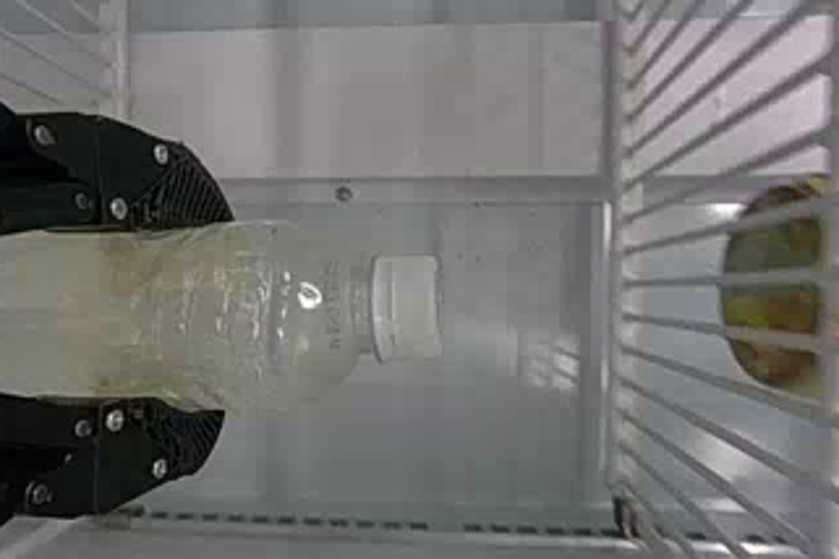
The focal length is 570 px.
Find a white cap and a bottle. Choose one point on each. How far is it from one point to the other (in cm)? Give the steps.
White cap: at (403, 275), depth ≈ 15.7 cm
Bottle: at (223, 317), depth ≈ 14.5 cm
Offset in the image plane ≈ 4.7 cm
Depth offset = 15.7 − 14.5 = 1.2 cm
Distance = √(offset in the image plane² + depth offset²) = √(4.7² + 1.2²) = 4.9 cm
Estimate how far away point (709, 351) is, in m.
0.32
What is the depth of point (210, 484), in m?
0.35
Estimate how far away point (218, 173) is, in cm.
32.1
